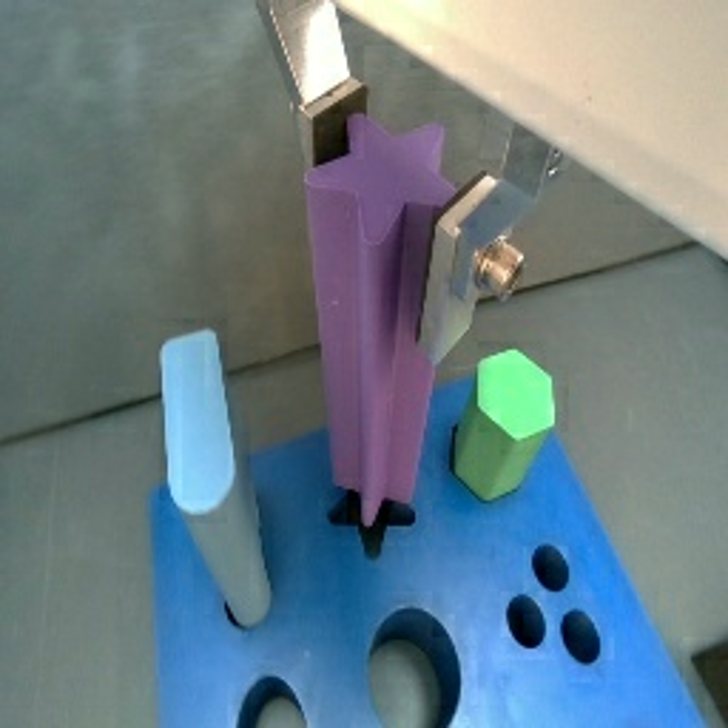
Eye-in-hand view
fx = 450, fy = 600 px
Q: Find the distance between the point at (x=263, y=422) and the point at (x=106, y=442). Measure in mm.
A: 108 mm
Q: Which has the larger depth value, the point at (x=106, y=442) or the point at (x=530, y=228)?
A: The point at (x=530, y=228)
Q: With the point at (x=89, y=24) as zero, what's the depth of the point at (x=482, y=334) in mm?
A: 92 mm
